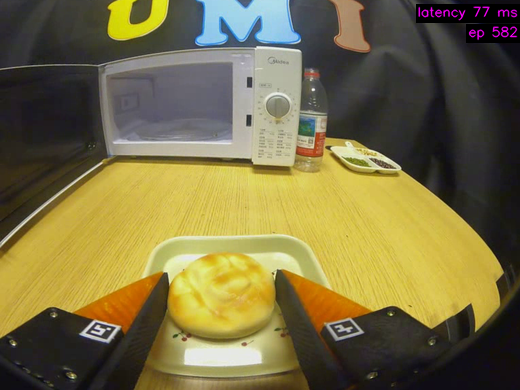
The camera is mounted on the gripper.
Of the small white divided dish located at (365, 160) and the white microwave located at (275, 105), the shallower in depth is the white microwave.
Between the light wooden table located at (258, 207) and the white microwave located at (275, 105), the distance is 7.5 inches.
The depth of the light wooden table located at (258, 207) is 12.0 inches.
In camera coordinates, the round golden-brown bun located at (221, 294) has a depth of 4.8 inches.
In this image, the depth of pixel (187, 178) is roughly 14.3 inches.
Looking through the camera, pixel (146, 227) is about 9.3 inches away.
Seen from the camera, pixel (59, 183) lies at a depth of 9.6 inches.
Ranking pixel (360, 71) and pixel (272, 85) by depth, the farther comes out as pixel (360, 71).
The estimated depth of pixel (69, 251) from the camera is 6.7 inches.
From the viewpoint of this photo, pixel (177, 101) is 14.6 inches away.
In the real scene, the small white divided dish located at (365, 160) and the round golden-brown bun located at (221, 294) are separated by 18.9 inches, point to point.
